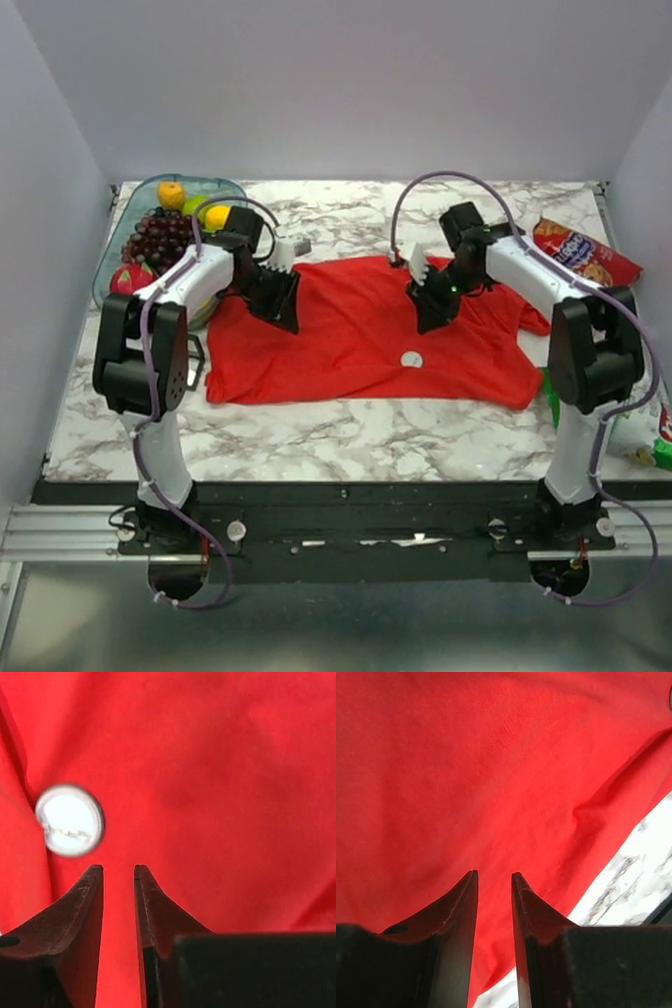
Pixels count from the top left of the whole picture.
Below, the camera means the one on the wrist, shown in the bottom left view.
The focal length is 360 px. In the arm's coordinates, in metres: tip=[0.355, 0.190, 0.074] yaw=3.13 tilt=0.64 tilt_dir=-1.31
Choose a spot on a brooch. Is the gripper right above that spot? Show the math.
Brooch: at (70, 821)
Spot straight below the gripper: (140, 837)
Error right in the picture ~ -0.041 m
Error up in the picture ~ 0.008 m
Picture right, in the arm's axes = (cos(yaw), sin(yaw)) = (cos(3.13), sin(3.13)) = (-1.000, 0.012)
Picture up, in the arm's axes = (-sin(yaw), cos(yaw)) = (-0.012, -1.000)
Move = error right * picture right + error up * picture up = -0.041 * (-1.000, 0.012) + 0.008 * (-0.012, -1.000) = (0.041, -0.008) m
Target = tip + move = (0.355, 0.190) + (0.041, -0.008) = (0.396, 0.182) m
Length of the move = sqrt(0.041**2 + (-0.008)**2) = 0.042 m
Lined up (within 0.02 m)? 0.042 >= 0.02, so no
